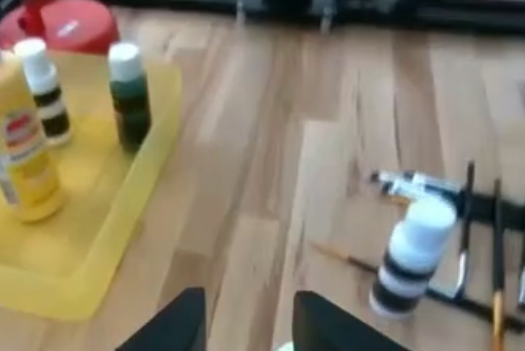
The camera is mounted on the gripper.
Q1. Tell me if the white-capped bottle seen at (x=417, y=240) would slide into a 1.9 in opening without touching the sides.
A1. yes

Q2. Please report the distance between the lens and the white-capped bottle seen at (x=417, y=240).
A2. approx. 30.9 cm

